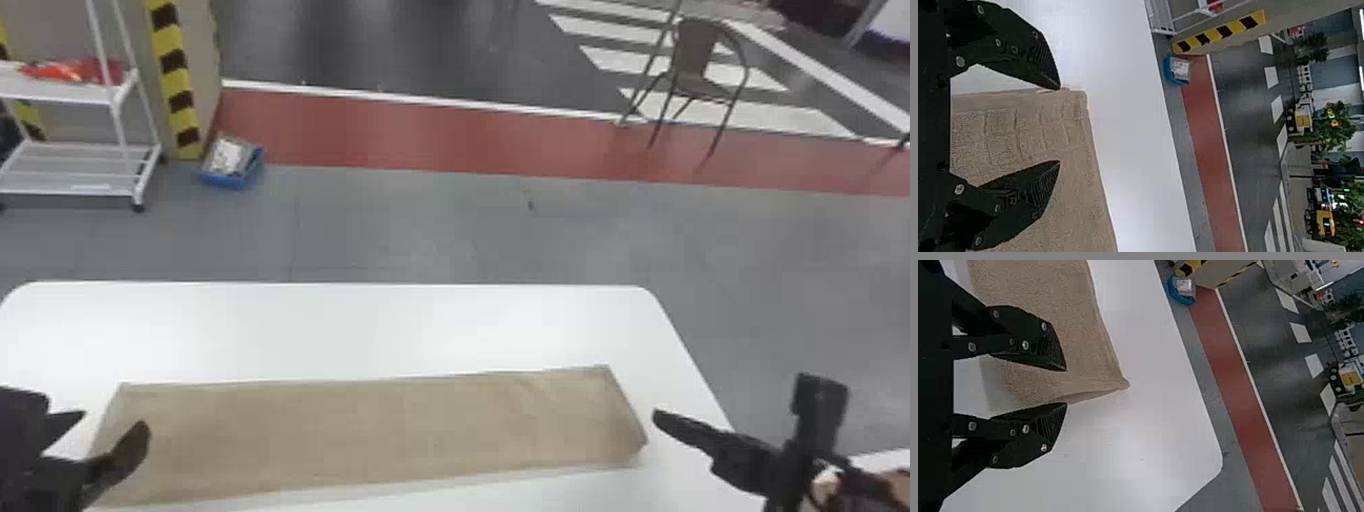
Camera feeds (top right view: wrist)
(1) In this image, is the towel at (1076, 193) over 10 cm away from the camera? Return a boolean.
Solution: True
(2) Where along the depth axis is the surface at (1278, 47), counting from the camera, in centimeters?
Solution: Roughly 834.9 cm.
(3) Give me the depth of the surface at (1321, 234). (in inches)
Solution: About 274.4 in from the camera.
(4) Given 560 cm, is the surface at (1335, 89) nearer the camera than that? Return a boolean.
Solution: False
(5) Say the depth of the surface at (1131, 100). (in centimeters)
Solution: Depth: 40.5 cm.
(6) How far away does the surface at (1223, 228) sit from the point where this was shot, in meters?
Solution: Depth: 2.617 m.
